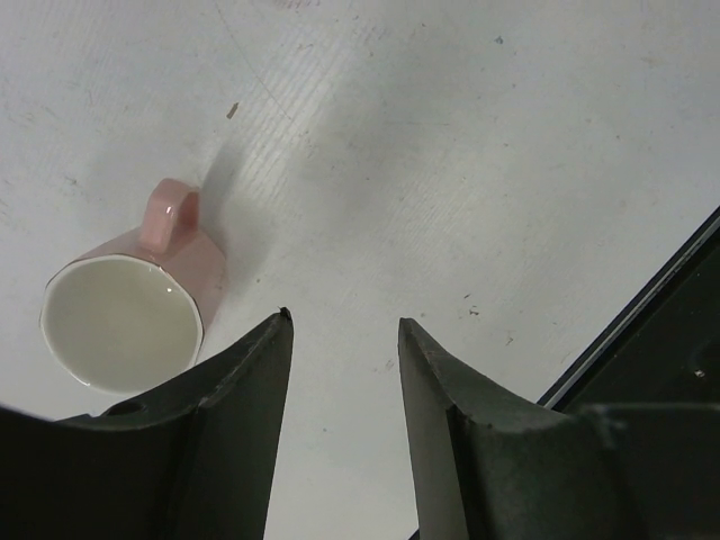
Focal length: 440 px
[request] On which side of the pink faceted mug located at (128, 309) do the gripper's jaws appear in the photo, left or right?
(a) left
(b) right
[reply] (b) right
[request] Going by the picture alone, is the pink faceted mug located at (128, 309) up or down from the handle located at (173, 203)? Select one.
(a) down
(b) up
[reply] (a) down
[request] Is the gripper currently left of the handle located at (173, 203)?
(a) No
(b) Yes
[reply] (a) No
